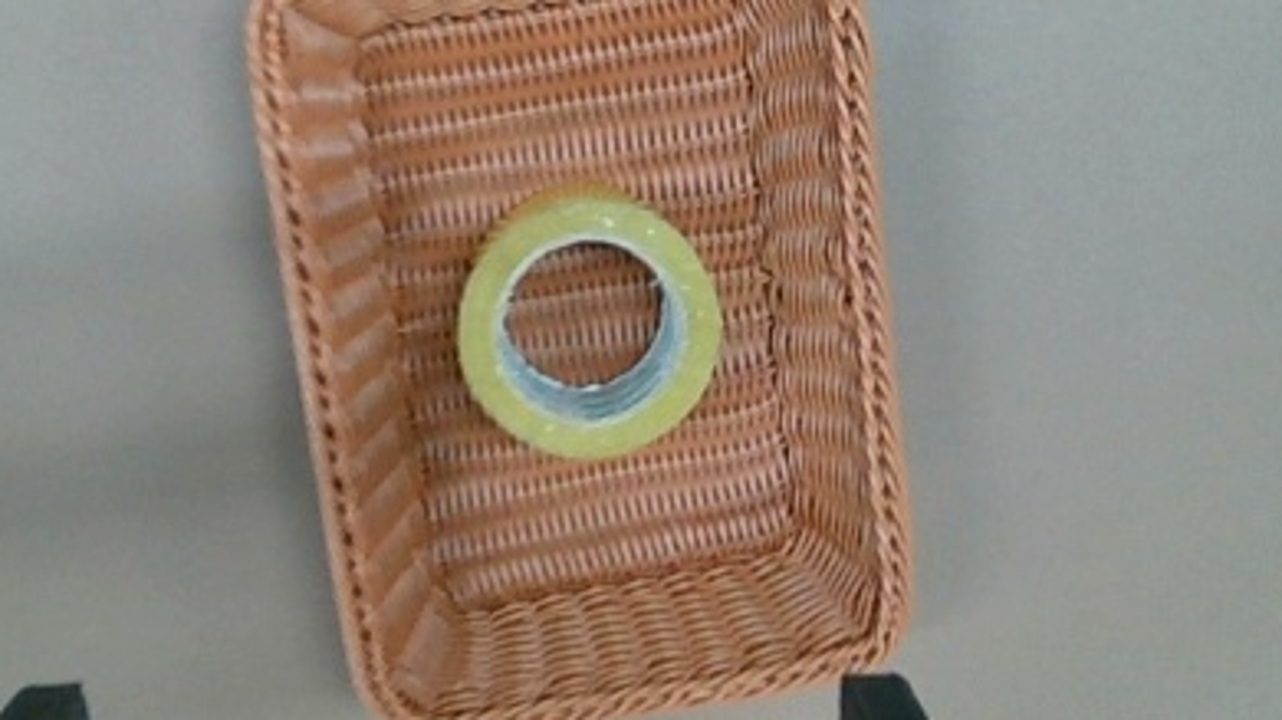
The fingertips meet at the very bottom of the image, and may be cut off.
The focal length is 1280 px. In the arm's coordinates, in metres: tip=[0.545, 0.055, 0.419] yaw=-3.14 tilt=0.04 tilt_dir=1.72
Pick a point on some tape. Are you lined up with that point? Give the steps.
Tape: pixel (619, 415)
Going straight down, the gripper lands at: (510, 245)
Gap right in the image ≈ 0.046 m
Gap up in the image ≈ -0.077 m
Image right, in the arm's axes = (cos(yaw), sin(yaw)) = (cos(-3.14), sin(-3.14)) = (-1.000, -0.002)
Image up, in the arm's axes = (-sin(yaw), cos(yaw)) = (0.002, -1.000)
Move = gap right × image right + gap up × image up = 0.046 × (-1.000, -0.002) + (-0.077) × (0.002, -1.000) = (-0.046, 0.077) m
New position = tip + move = (0.545, 0.055) + (-0.046, 0.077) = (0.499, 0.132) m
Distance to move = √((-0.046)² + 0.077²) = 0.090 m
Lined up (within 0.02 m)? 0.090 ≥ 0.02, so no
